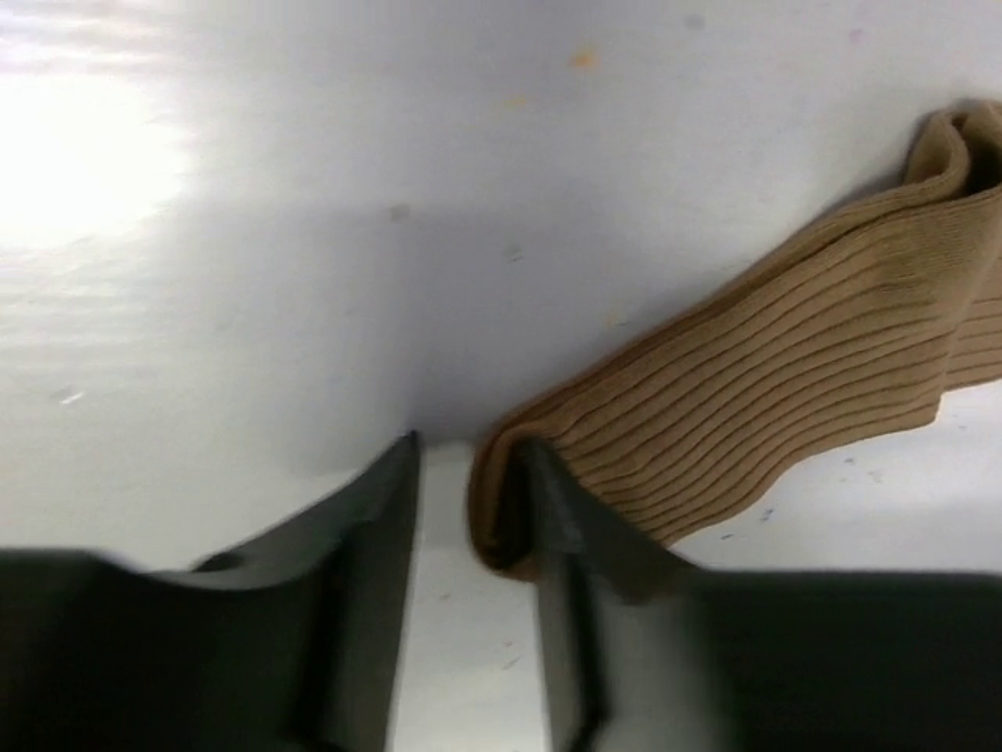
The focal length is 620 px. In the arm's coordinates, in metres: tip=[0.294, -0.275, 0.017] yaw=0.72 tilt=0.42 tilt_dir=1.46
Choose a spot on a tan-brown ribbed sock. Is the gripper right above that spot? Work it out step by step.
Tan-brown ribbed sock: pixel (833, 345)
Where the gripper would land: (467, 436)
Gap right in the image ≈ 0.098 m
Gap up in the image ≈ 0.015 m
Image right, in the arm's axes = (cos(yaw), sin(yaw)) = (cos(0.72), sin(0.72)) = (0.752, 0.659)
Image up, in the arm's axes = (-sin(yaw), cos(yaw)) = (-0.659, 0.752)
Move = gap right × image right + gap up × image up = 0.098 × (0.752, 0.659) + 0.015 × (-0.659, 0.752) = (0.064, 0.076) m
Goal = tip + move = (0.294, -0.275) + (0.064, 0.076) = (0.358, -0.199) m
Distance to move = √(0.064² + 0.076²) = 0.099 m
Lined up (within 0.02 m)? 0.099 ≥ 0.02, so no
